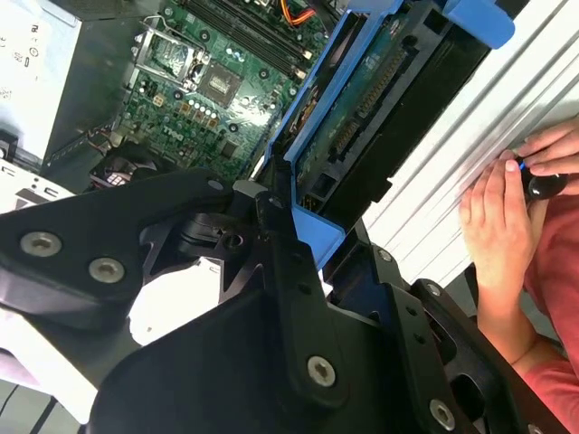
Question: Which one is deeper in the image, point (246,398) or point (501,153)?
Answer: Point (501,153).

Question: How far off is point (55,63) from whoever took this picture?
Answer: About 10.9 in.

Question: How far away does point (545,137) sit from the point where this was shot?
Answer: About 16.6 in.

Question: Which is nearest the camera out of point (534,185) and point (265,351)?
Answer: Point (265,351).

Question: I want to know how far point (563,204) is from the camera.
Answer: About 24.0 in.

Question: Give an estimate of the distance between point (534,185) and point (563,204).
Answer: About 9.7 in.

